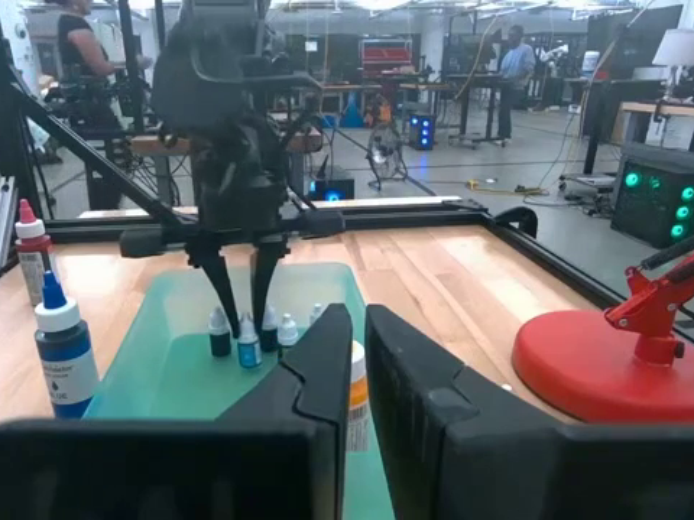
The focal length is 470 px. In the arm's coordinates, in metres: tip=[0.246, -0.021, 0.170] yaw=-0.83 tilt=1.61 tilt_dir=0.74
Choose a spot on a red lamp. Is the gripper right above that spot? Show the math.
Red lamp: pixel (605, 363)
Where the gripper would land: below the picture
Offset right in the picture ~ 0.220 m
Offset up in the picture ~ 0.231 m
Picture right, in the arm's axes = (cos(yaw), sin(yaw)) = (cos(-0.83), sin(-0.83)) = (0.675, -0.738)
Picture up, in the arm's axes = (-sin(yaw), cos(yaw)) = (0.738, 0.675)
Move = offset right * picture right + offset up * picture up = 0.220 * (0.675, -0.738) + 0.231 * (0.738, 0.675) = (0.319, -0.006) m
New position = tip + move = (0.246, -0.021) + (0.319, -0.006) = (0.565, -0.027) m
Distance to move = sqrt(0.319**2 + (-0.006)**2) = 0.319 m
Lined up (within 0.02 m)? 0.319 >= 0.02, so no
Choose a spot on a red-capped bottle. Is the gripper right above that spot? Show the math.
Red-capped bottle: pixel (32, 244)
Where the gripper would land: below the picture
Offset right in the picture ~ -0.242 m
Offset up in the picture ~ 0.269 m
Picture right, in the arm's axes = (cos(yaw), sin(yaw)) = (cos(-0.83), sin(-0.83)) = (0.675, -0.738)
Picture up, in the arm's axes = (-sin(yaw), cos(yaw)) = (0.738, 0.675)
Move = offset right * picture right + offset up * picture up = -0.242 * (0.675, -0.738) + 0.269 * (0.738, 0.675) = (0.035, 0.360) m
New position = tip + move = (0.246, -0.021) + (0.035, 0.360) = (0.281, 0.339) m
Distance to move = sqrt(0.035**2 + 0.360**2) = 0.362 m
Lined up (within 0.02 m)? 0.362 >= 0.02, so no
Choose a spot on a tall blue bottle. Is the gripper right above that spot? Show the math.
Tall blue bottle: pixel (61, 337)
Where the gripper would land: below the picture
Offset right in the picture ~ -0.163 m
Offset up in the picture ~ 0.153 m
Picture right, in the arm's axes = (cos(yaw), sin(yaw)) = (cos(-0.83), sin(-0.83)) = (0.675, -0.738)
Picture up, in the arm's axes = (-sin(yaw), cos(yaw)) = (0.738, 0.675)
Move = offset right * picture right + offset up * picture up = -0.163 * (0.675, -0.738) + 0.153 * (0.738, 0.675) = (0.003, 0.224) m
New position = tip + move = (0.246, -0.021) + (0.003, 0.224) = (0.249, 0.203) m
Distance to move = sqrt(0.003**2 + 0.224**2) = 0.224 m
Lined up (within 0.02 m)? 0.224 >= 0.02, so no
